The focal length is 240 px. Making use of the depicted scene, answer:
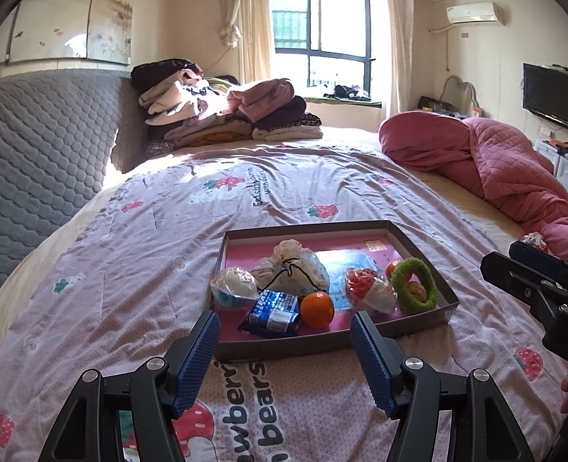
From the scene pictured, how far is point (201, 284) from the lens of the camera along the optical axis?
33.0 cm

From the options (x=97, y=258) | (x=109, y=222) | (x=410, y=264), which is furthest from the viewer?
(x=109, y=222)

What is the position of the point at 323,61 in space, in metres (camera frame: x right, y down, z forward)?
(0.561, -2.484, 2.903)

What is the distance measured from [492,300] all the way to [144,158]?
1.461 metres

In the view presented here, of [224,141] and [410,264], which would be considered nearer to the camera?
[410,264]

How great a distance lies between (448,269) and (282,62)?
11.525 ft

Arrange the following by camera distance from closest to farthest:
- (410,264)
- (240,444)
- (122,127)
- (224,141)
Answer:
(240,444) → (410,264) → (122,127) → (224,141)

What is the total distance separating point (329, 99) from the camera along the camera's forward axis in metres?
2.627

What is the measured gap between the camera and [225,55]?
2.135m

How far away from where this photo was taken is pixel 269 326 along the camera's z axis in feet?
0.791

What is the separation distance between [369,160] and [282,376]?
784mm

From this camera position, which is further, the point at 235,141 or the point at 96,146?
the point at 235,141

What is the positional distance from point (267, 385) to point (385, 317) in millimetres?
161

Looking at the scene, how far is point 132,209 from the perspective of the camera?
544mm

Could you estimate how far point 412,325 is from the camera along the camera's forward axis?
23.7 cm

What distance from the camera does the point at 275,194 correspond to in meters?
0.591

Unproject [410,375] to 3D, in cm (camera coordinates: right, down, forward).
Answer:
(4.4, 4.8, 6.5)

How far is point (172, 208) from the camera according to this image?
540mm

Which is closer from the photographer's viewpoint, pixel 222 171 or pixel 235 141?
pixel 222 171

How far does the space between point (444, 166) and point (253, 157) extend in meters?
0.720

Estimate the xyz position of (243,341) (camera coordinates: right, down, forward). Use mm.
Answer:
(-40, 105, 214)

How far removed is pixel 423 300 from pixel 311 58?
3.676 meters

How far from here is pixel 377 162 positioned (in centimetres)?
78.6
